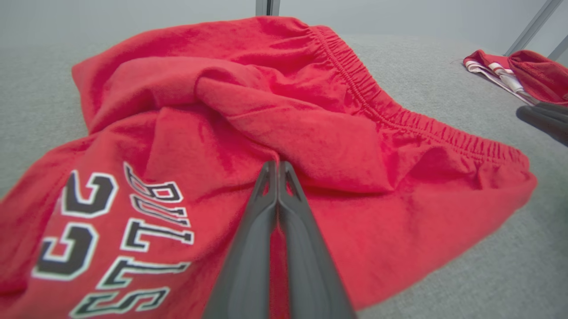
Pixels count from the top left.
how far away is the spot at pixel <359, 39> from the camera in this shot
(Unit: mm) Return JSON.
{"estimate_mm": 309}

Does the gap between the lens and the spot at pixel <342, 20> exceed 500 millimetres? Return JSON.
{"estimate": true}

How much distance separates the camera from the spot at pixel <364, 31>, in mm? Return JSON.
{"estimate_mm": 677}

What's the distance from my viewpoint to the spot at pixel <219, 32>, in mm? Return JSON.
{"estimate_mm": 182}

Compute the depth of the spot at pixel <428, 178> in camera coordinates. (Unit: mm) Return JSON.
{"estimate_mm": 132}

